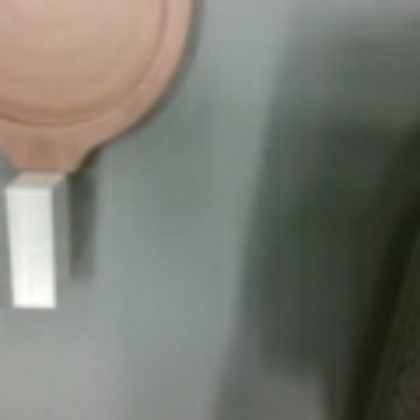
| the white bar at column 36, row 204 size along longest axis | 63 mm. |
